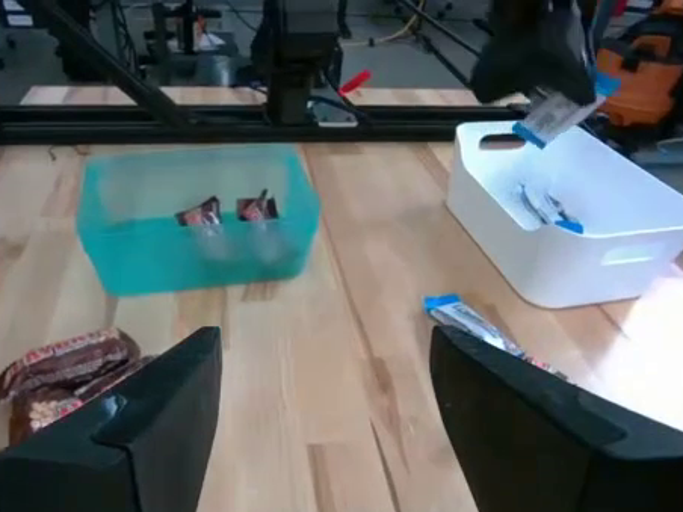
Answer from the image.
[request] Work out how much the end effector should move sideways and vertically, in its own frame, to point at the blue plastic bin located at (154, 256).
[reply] Left: 11.6 centimetres, down: 6.6 centimetres.
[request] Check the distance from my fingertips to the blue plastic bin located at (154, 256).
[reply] About 28.9 centimetres.
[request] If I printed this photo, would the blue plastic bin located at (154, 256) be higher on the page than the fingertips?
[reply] Yes.
